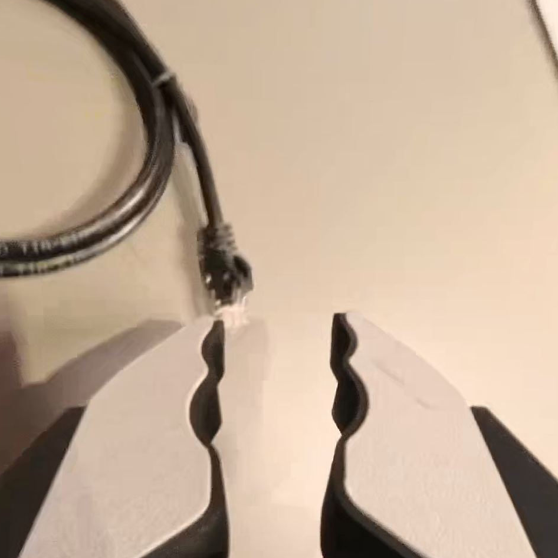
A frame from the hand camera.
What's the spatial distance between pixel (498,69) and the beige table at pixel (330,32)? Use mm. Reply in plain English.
Measured point to point, pixel (498,69) and the beige table at pixel (330,32) are 110 millimetres apart.
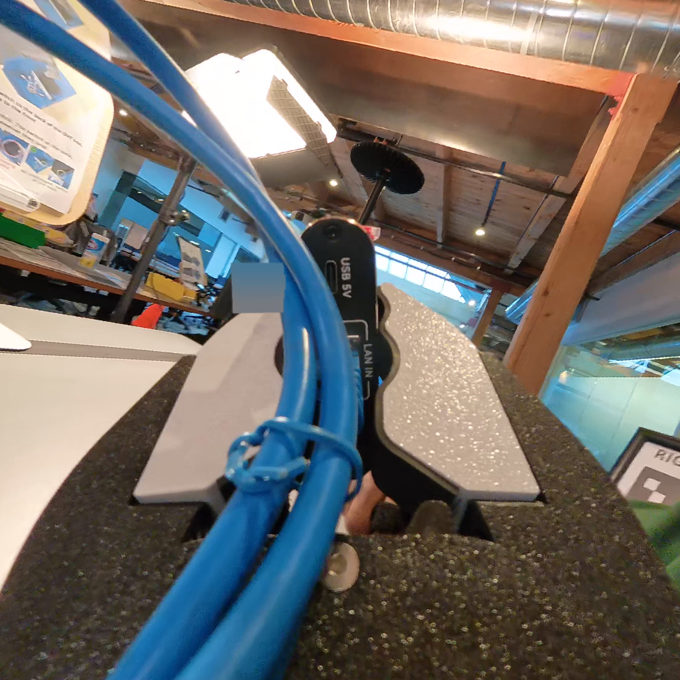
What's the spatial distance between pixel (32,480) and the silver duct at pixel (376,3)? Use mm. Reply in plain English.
Measured point to point, pixel (32,480) and the silver duct at pixel (376,3) are 2395 millimetres apart.
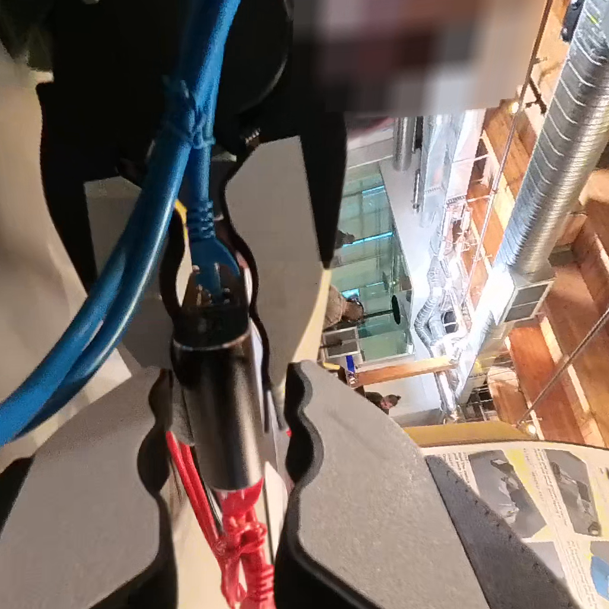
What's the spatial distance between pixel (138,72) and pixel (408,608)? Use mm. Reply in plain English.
Measured point to point, pixel (138,72) and pixel (408,608) are 159 millimetres apart.
